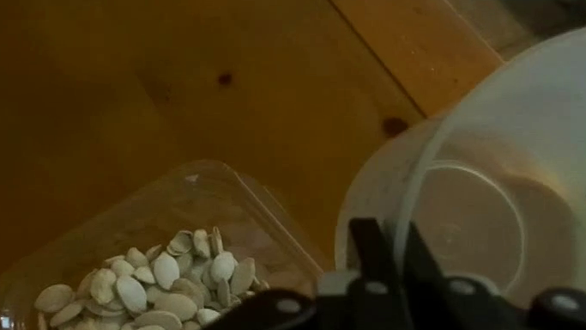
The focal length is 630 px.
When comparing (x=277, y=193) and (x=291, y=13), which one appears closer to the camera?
(x=277, y=193)

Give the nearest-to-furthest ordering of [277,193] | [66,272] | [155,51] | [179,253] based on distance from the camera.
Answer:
1. [179,253]
2. [66,272]
3. [277,193]
4. [155,51]

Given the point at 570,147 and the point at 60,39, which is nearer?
the point at 570,147

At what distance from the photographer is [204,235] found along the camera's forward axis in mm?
344

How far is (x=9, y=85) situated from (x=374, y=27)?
0.269 m

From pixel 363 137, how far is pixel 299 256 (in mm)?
99

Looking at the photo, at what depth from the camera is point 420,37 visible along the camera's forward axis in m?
0.475

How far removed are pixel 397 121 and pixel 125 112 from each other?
7.35 inches

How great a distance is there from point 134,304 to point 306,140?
16.9 cm

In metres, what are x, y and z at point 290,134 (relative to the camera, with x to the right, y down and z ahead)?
(-0.002, -0.020, 0.424)

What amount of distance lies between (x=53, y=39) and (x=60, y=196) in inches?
5.53

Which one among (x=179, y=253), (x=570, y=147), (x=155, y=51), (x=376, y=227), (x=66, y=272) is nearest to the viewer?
(x=376, y=227)

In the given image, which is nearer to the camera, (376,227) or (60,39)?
(376,227)

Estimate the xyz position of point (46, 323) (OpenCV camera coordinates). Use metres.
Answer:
(-0.132, 0.085, 0.332)

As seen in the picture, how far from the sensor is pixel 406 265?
141 millimetres

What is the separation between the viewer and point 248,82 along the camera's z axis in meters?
0.448

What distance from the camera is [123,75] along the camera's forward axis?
0.451 meters

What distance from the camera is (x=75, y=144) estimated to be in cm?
41.6

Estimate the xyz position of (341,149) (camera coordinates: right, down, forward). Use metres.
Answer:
(0.032, -0.010, 0.418)

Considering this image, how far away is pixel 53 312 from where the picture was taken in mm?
330

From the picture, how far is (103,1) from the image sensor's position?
49.2 centimetres

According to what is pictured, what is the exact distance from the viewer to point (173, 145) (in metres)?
0.417

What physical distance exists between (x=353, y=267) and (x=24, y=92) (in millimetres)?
357
